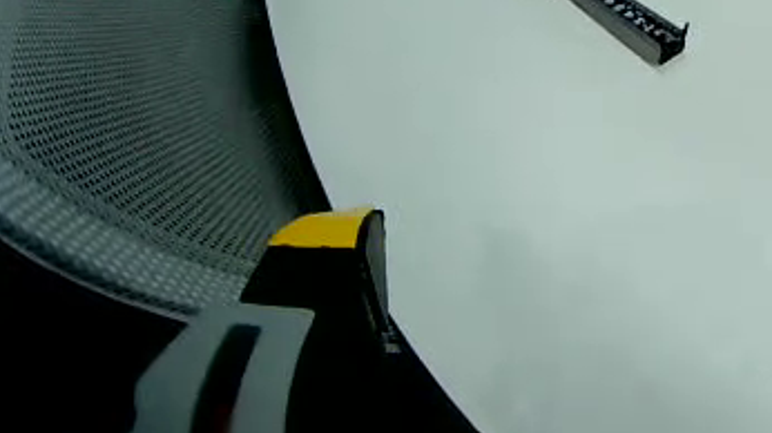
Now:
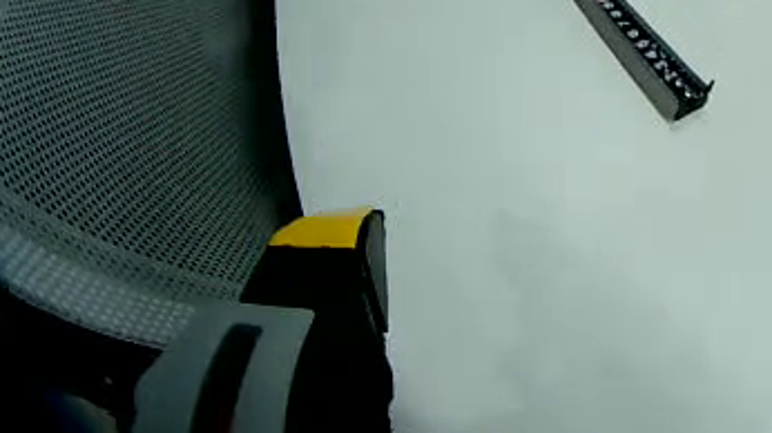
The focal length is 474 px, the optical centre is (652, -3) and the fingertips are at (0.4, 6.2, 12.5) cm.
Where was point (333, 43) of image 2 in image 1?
[333, 49]
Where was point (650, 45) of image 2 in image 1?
[626, 7]
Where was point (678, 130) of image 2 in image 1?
[662, 73]
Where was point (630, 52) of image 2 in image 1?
[609, 16]
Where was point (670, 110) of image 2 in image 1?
[653, 56]
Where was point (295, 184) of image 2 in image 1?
[313, 175]
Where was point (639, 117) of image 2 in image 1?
[623, 67]
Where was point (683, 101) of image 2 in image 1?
[665, 46]
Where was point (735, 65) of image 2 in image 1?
[703, 18]
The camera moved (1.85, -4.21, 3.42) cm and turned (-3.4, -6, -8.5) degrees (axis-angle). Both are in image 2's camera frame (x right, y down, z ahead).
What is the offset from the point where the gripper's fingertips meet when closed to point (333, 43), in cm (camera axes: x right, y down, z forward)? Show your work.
In image 1: (333, 49)
Lens distortion: large, but it mostly cancels out here
With the camera's turn undone = (333, 49) rotated by (3.4, 6, 8.5) degrees = (399, -23)
Shift in x = 399 − 333 = 66 px
Pixels from centre = 399 − 652 = -253 px
Depth = (focal length × move right − pixels from centre × move ahead) ÷ shift = (474 × 1.85 − (-253) × 3.42) ÷ 66 = (876.9 − (-865.26)) ÷ 66 = 1742.16 ÷ 66 = 26.4 cm
Right of the camera ≈ -21.4 cm
Down from the camera ≈ 3.1 cm
From the fingertips = (right, down, depth) − fingertips = (-21.4, 3.1, 26.4) − (0.4, 6.2, 12.5) = (-21.8, -3.1, 13.9) cm
Between the fingers? no
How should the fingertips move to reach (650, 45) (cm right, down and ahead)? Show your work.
In image 1: (626, 7)
Lens distortion: small
With the camera's turn undone = (626, 7) rotated by (3.4, 6, 8.5) degrees = (676, -21)
Shift in y = -21 − 45 = -66 px
Pixels from centre = -21 − (-3) = -18 px
Depth = (focal length × move down − pixels from centre × move ahead) ÷ shift = (474 × (-4.21) − (-18) × 3.42) ÷ (-66) = (-1995.54 − (-61.56)) ÷ (-66) = -1933.98 ÷ (-66) = 29.3 cm
Right of the camera = (x − centre x) × depth ÷ focal length = (650 − 652) × 29.3 ÷ 474 = -0.1 cm
Down from the camera = (y − centre y) × depth ÷ focal length = (45 − (-3)) × 29.3 ÷ 474 = 3.0 cm
From the fingertips = (right, down, depth) − fingertips = (-0.1, 3.0, 29.3) − (0.4, 6.2, 12.5) = (-0.5, -3.2, 16.8) cm
Between the fingers? no
